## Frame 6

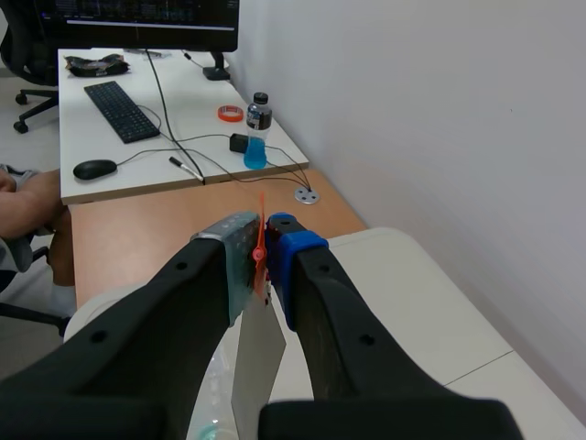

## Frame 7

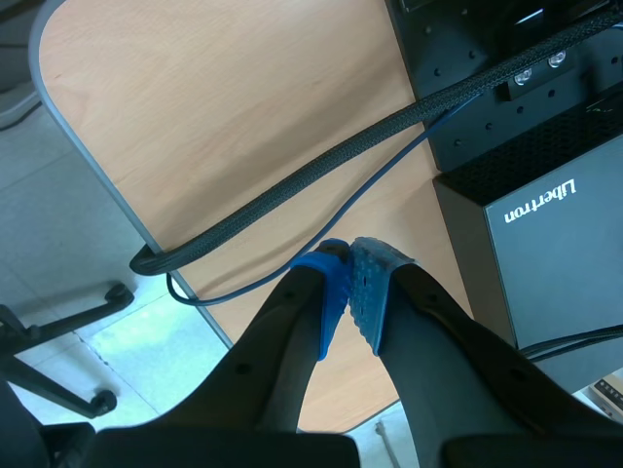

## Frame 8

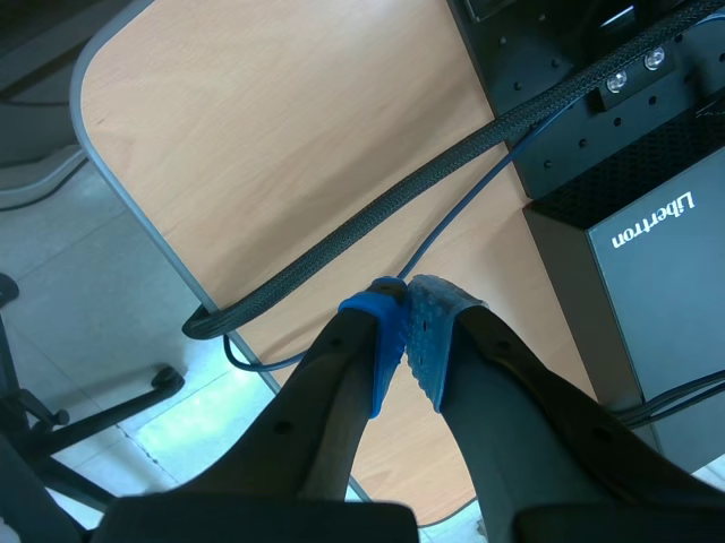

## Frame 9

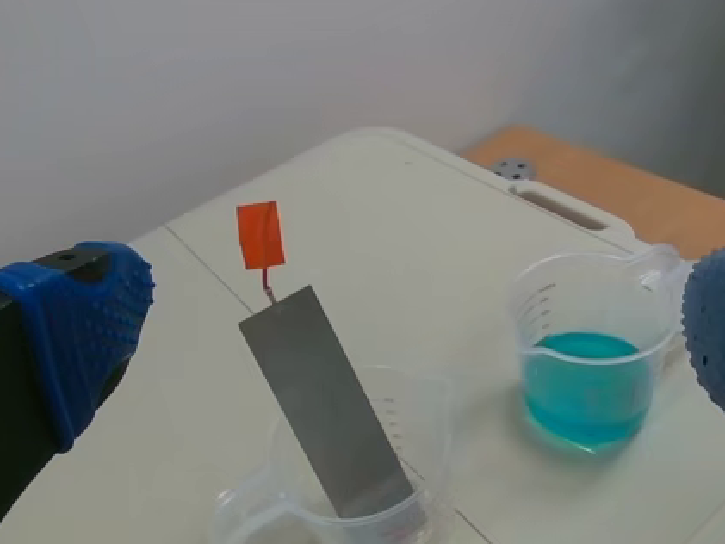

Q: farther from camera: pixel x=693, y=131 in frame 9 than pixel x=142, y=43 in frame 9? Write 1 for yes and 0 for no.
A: 1
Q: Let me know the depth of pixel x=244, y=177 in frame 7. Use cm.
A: The distance from the camera to pixel x=244, y=177 in frame 7 is 30.8 centimetres.
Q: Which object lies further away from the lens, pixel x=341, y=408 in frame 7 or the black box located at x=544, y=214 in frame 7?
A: Between the black box located at x=544, y=214 in frame 7 and pixel x=341, y=408 in frame 7, the one that lies farther from the camera is pixel x=341, y=408 in frame 7.
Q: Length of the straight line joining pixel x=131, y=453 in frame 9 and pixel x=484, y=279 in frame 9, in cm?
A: Measured point to point, pixel x=131, y=453 in frame 9 and pixel x=484, y=279 in frame 9 are 29.4 centimetres apart.
